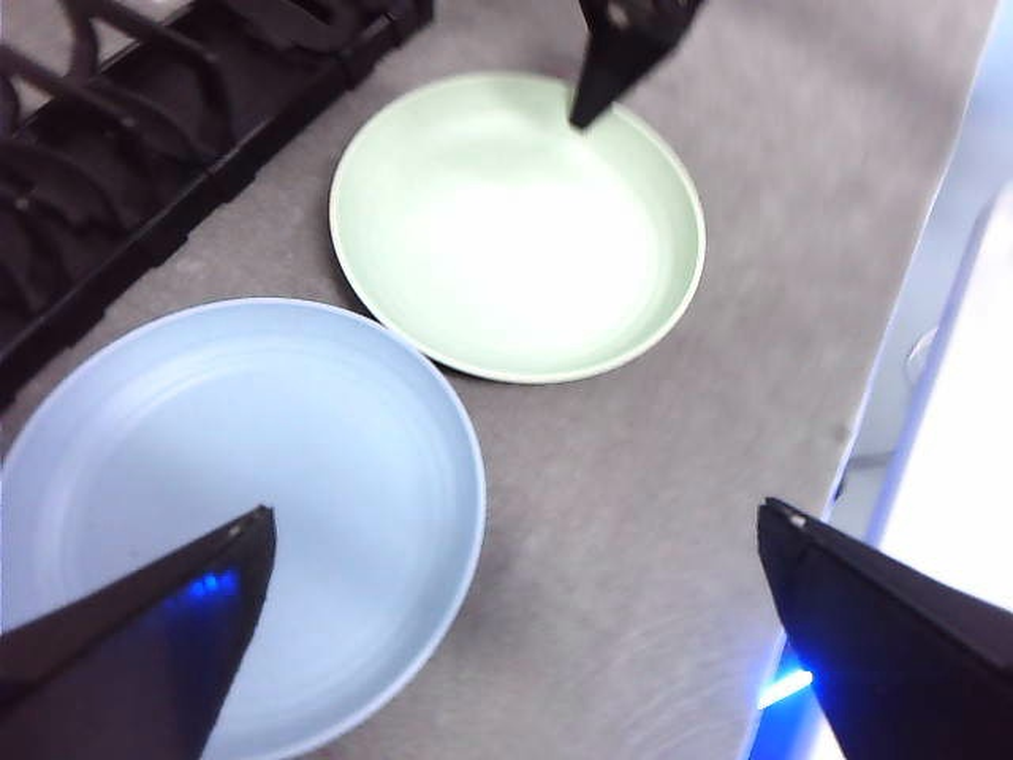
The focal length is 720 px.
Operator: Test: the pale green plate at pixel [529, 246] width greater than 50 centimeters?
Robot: no
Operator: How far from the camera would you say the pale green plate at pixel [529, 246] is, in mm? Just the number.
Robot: 407
